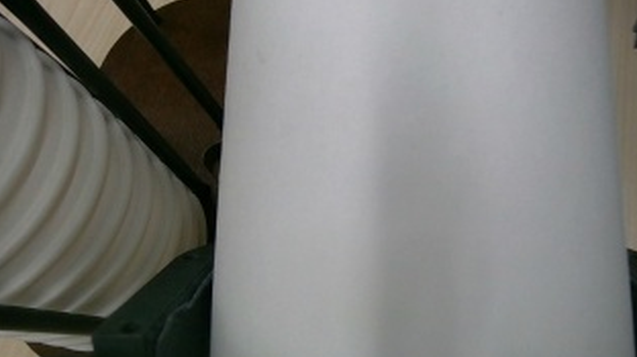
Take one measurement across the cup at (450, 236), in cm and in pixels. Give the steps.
True span ≈ 6.2 cm
Edge pixels: (217, 236), (623, 236)
Span in the image = 623 − 217 = 406 px
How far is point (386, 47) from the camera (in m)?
0.059
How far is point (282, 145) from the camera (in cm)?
6.3
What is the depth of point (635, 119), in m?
0.199
